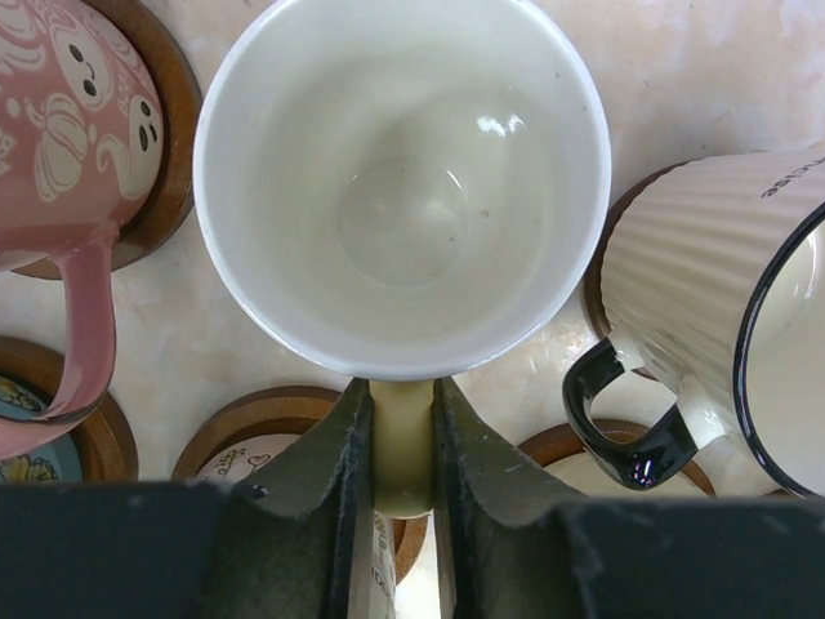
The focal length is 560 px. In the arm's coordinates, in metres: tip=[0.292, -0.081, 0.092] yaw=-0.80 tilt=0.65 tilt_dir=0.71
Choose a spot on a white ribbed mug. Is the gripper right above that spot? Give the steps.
White ribbed mug: at (772, 263)
Where the gripper would land: (404, 382)
Gap right in the image ≈ 0.077 m
Gap up in the image ≈ 0.036 m
Image right, in the arm's axes = (cos(yaw), sin(yaw)) = (cos(-0.80), sin(-0.80)) = (0.697, -0.717)
Image up, in the arm's axes = (-sin(yaw), cos(yaw)) = (0.717, 0.697)
Move = gap right × image right + gap up × image up = 0.077 × (0.697, -0.717) + 0.036 × (0.717, 0.697) = (0.079, -0.030) m
New position = tip + move = (0.292, -0.081) + (0.079, -0.030) = (0.371, -0.111) m
Length of the move = √(0.079² + (-0.030)²) = 0.085 m
Lined up (within 0.02 m)? 0.085 ≥ 0.02, so no
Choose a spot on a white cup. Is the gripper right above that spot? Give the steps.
White cup: at (405, 157)
Where the gripper would land: (404, 382)
Gap right in the image ≈ 0.001 m
Gap up in the image ≈ 0.059 m
Image right, in the arm's axes = (cos(yaw), sin(yaw)) = (cos(-0.80), sin(-0.80)) = (0.697, -0.717)
Image up, in the arm's axes = (-sin(yaw), cos(yaw)) = (0.717, 0.697)
Move = gap right × image right + gap up × image up = 0.001 × (0.697, -0.717) + 0.059 × (0.717, 0.697) = (0.043, 0.040) m
New position = tip + move = (0.292, -0.081) + (0.043, 0.040) = (0.335, -0.041) m
Length of the move = √(0.043² + 0.040²) = 0.059 m
Lined up (within 0.02 m)? 0.059 ≥ 0.02, so no
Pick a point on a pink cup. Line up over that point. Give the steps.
Pink cup: at (7, 123)
Where the gripper would land: (404, 382)
Gap right in the image ≈ -0.082 m
Gap up in the image ≈ 0.064 m
Image right, in the arm's axes = (cos(yaw), sin(yaw)) = (cos(-0.80), sin(-0.80)) = (0.697, -0.717)
Image up, in the arm's axes = (-sin(yaw), cos(yaw)) = (0.717, 0.697)
Move = gap right × image right + gap up × image up = -0.082 × (0.697, -0.717) + 0.064 × (0.717, 0.697) = (-0.011, 0.103) m
New position = tip + move = (0.292, -0.081) + (-0.011, 0.103) = (0.281, 0.022) m
Length of the move = √((-0.011)² + 0.103²) = 0.104 m
Lined up to begin with (within 0.02 m)? 0.104 ≥ 0.02, so no
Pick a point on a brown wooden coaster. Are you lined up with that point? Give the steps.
Brown wooden coaster: at (10, 357)
Where the gripper would land: (404, 382)
Gap right in the image ≈ -0.151 m
Gap up in the image ≈ -0.014 m, ignoring height (the point only appears above the landing spot because of the viewpoint)
Image right, in the arm's axes = (cos(yaw), sin(yaw)) = (cos(-0.80), sin(-0.80)) = (0.697, -0.717)
Image up, in the arm's axes = (-sin(yaw), cos(yaw)) = (0.717, 0.697)
Move = gap right × image right + gap up × image up = -0.151 × (0.697, -0.717) + (-0.014) × (0.717, 0.697) = (-0.115, 0.099) m
New position = tip + move = (0.292, -0.081) + (-0.115, 0.099) = (0.177, 0.018) m
Length of the move = √((-0.115)² + 0.099²) = 0.152 m
Lined up (within 0.02 m)? 0.152 ≥ 0.02, so no
